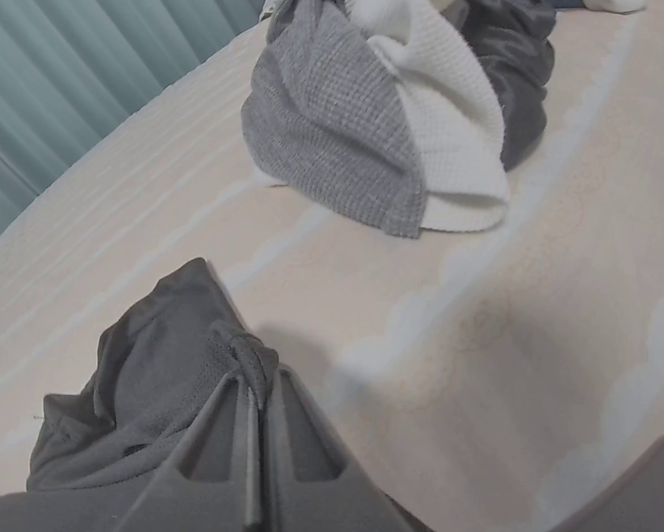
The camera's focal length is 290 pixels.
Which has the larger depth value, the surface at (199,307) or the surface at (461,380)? the surface at (199,307)
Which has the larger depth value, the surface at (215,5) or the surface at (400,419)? the surface at (215,5)
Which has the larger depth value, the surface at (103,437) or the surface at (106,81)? the surface at (106,81)
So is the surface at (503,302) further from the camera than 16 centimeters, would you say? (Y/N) N
